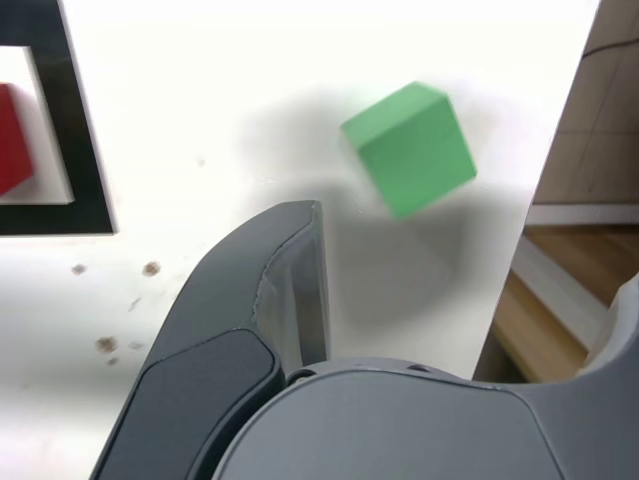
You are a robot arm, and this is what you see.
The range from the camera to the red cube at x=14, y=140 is 169 mm.
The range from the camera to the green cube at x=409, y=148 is 155 mm.
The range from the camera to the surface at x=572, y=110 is 915 mm.
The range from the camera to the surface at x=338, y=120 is 186 mm.
